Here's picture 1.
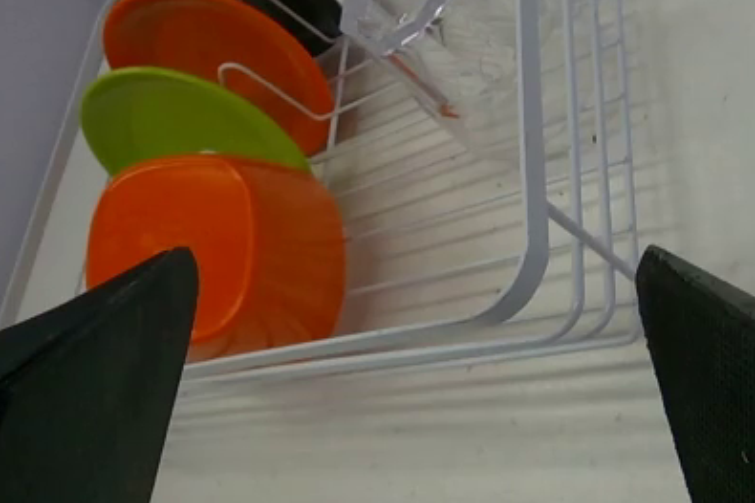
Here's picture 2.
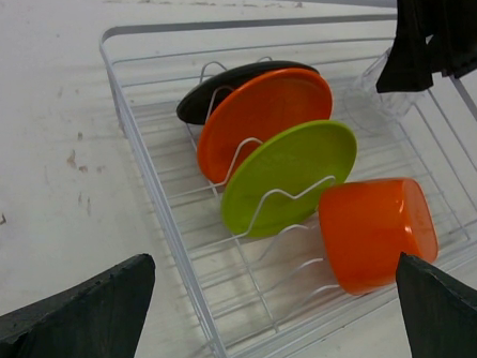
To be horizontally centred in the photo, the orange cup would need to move left.
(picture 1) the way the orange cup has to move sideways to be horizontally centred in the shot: right.
